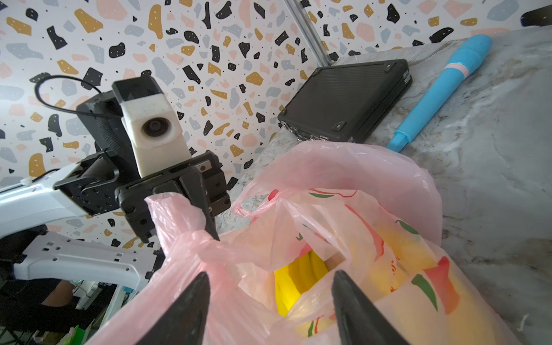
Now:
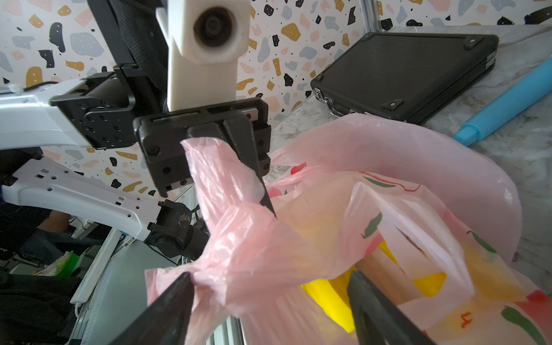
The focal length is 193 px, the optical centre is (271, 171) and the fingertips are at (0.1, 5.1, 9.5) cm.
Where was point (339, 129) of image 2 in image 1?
[294, 157]
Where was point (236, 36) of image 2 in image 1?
[172, 127]
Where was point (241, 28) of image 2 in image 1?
[173, 124]
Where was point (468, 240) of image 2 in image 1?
[396, 227]
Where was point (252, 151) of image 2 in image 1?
[201, 195]
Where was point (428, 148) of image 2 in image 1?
[364, 159]
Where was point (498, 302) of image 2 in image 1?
[415, 272]
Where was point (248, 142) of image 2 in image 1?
[198, 189]
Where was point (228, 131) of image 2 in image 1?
[183, 183]
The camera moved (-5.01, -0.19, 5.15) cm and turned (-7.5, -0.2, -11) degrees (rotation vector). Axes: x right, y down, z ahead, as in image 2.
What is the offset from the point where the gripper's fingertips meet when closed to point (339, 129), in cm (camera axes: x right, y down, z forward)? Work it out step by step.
Match in image 1: (294, 157)
Lens distortion: small
Corrected for the turn = (294, 157) rotated by (7.5, 0.2, 11) degrees = (300, 136)
Parallax in x = 300 - 339 = -39 px
Pixels from centre = 300 - 271 = 29 px
Depth = (focal length * move right - pixels from centre * move ahead) / parallax = (193 * (-5.01) - 29 * 5.15) / (-39) = (-966.93 - 149.35) / (-39) = -1116.28 / (-39) = 28.6 cm
Right of the camera: about 10.1 cm
Down from the camera: about -5.8 cm
From the fingertips = (right, down, depth) - fingertips = (10.1, -5.8, 28.6) - (0.1, 5.1, 9.5) = (10.0, -10.9, 19.1) cm
Is that point where the fingertips would close? no
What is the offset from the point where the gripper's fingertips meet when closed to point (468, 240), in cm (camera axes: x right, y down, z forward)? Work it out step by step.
Match in image 1: (396, 227)
Lens distortion: small
Corrected for the turn = (396, 227) rotated by (7.5, 0.2, 11) degrees = (382, 223)
Parallax in x = 382 - 468 = -86 px
Pixels from centre = 382 - 271 = 111 px
Depth = (focal length * move right - pixels from centre * move ahead) / parallax = (193 * (-5.01) - 111 * 5.15) / (-86) = (-966.93 - 571.65) / (-86) = -1538.58 / (-86) = 17.9 cm
Right of the camera: about 18.3 cm
Down from the camera: about 6.0 cm
From the fingertips = (right, down, depth) - fingertips = (18.3, 6.0, 17.9) - (0.1, 5.1, 9.5) = (18.2, 0.9, 8.4) cm
Is that point where the fingertips would close? no
